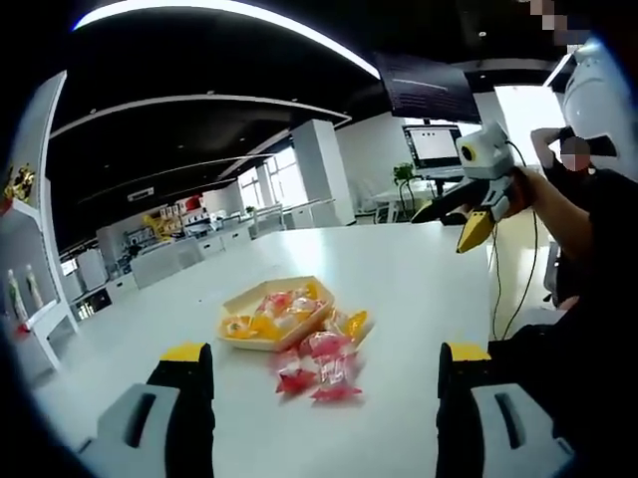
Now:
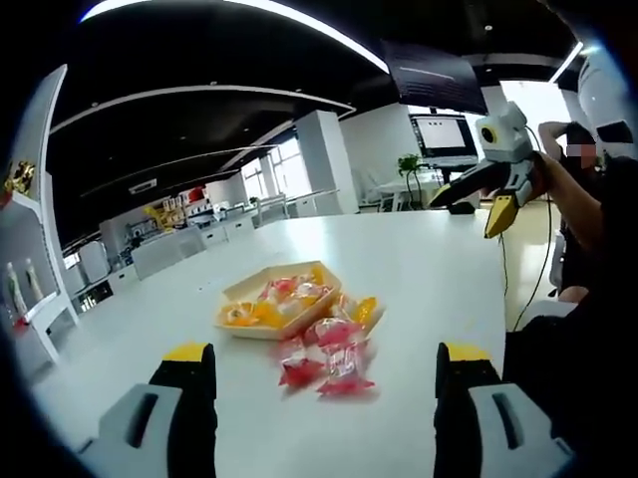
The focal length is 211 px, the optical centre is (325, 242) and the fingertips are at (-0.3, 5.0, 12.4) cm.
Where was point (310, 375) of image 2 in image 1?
[304, 384]
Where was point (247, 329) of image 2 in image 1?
[246, 341]
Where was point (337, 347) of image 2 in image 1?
[329, 358]
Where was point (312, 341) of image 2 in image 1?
[306, 352]
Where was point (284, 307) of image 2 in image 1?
[280, 321]
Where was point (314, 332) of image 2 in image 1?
[308, 344]
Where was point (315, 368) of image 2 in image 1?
[309, 377]
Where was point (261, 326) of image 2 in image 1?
[259, 338]
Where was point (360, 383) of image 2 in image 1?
[349, 391]
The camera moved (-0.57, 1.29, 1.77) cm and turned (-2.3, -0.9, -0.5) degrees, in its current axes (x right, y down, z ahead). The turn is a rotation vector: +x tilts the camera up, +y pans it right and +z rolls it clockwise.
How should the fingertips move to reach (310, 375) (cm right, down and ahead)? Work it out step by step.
In image 1: (304, 384)
Lens distortion: too large to triangulate
Estimated depth ≈ 17.3 cm
Right of the camera ≈ -1.5 cm
Down from the camera ≈ 12.8 cm
Offset = (right, down, depth) − fingertips = (-1.5, 12.8, 17.3) − (-0.3, 5.0, 12.4) = (-1.2, 7.8, 4.9) cm
Between the fingers? no
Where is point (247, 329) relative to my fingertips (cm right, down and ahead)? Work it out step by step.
In image 1: (246, 341)
Lens distortion: too large to triangulate
Estimated depth ≈ 23.0 cm
Right of the camera ≈ -9.5 cm
Down from the camera ≈ 10.6 cm
Offset = (right, down, depth) − fingertips = (-9.5, 10.6, 23.0) − (-0.3, 5.0, 12.4) = (-9.2, 5.6, 10.6) cm
Between the fingers? no
